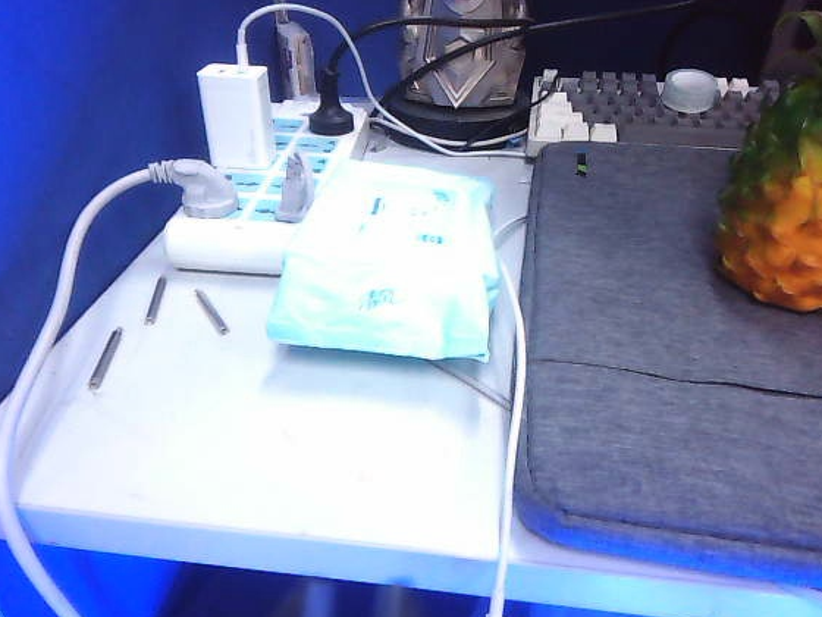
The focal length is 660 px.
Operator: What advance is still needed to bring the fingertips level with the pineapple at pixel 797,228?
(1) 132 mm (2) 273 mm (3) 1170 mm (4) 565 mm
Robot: 2
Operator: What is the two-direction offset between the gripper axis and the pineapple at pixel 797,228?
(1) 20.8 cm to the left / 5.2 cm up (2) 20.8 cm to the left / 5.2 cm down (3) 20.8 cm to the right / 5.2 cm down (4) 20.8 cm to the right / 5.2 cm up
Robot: 3
